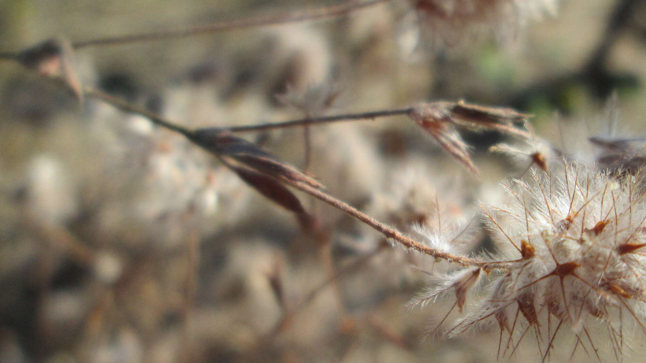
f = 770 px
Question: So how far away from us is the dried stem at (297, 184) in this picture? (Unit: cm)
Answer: About 3.9 centimetres.

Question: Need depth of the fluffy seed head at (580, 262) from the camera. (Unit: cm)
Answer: About 3.9 centimetres.

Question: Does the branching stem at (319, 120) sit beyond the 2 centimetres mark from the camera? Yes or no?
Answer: Yes.

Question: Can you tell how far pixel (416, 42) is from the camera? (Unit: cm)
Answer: About 5.2 centimetres.

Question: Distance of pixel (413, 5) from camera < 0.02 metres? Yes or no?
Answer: No.

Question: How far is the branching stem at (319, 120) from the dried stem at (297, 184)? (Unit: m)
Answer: About 0.004 metres.

